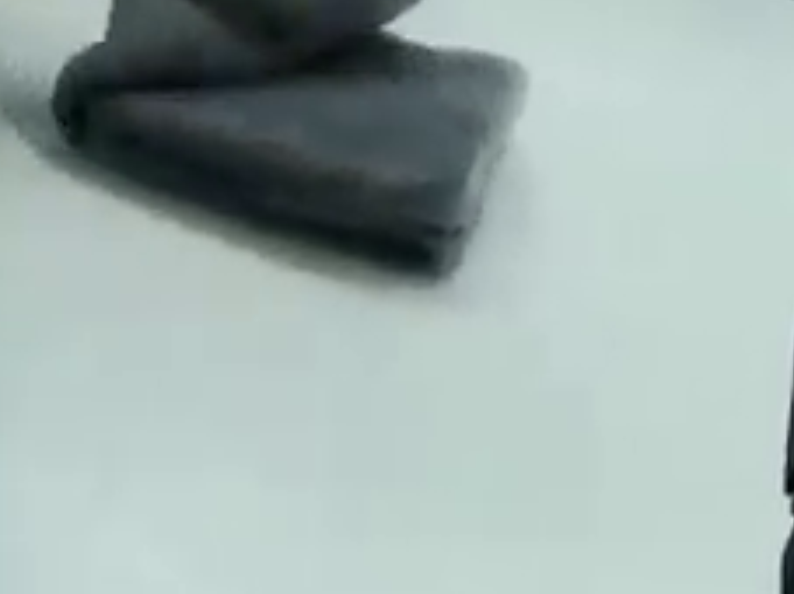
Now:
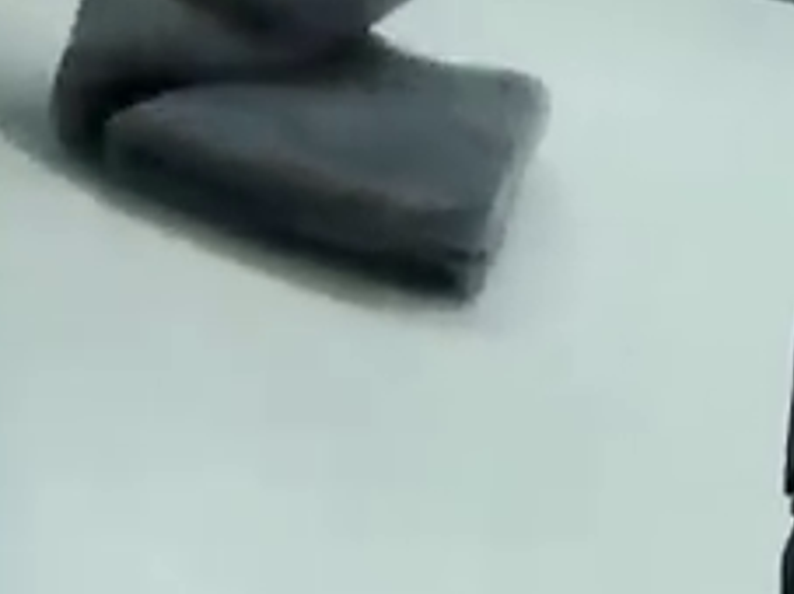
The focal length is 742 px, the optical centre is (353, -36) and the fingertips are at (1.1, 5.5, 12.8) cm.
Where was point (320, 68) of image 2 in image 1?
[321, 63]
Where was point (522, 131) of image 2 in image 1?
[498, 109]
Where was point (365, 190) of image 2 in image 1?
[344, 169]
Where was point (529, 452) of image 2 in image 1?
[509, 429]
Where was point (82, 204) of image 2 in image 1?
[84, 198]
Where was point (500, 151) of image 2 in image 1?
[476, 130]
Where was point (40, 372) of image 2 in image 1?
[36, 365]
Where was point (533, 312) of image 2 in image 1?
[514, 293]
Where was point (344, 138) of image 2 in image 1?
[331, 122]
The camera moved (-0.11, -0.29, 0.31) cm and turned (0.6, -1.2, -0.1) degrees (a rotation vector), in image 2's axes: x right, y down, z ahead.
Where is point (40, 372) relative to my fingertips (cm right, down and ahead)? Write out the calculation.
Match in image 1: (36, 365)
Lens distortion: too large to triangulate
Estimated depth: about 20.0 cm
Right of the camera: about -10.2 cm
Down from the camera: about 13.3 cm
Offset = (right, down, depth) - fingertips = (-10.2, 13.3, 20.0) - (1.1, 5.5, 12.8) = (-11.3, 7.8, 7.2) cm
Between the fingers? no
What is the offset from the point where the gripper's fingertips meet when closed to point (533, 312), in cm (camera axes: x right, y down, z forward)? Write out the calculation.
Match in image 1: (514, 293)
Lens distortion: too large to triangulate
Estimated depth: about 26.6 cm
Right of the camera: about 7.1 cm
Down from the camera: about 13.9 cm
Offset = (right, down, depth) - fingertips = (7.1, 13.9, 26.6) - (1.1, 5.5, 12.8) = (6.0, 8.4, 13.8) cm
Between the fingers? no
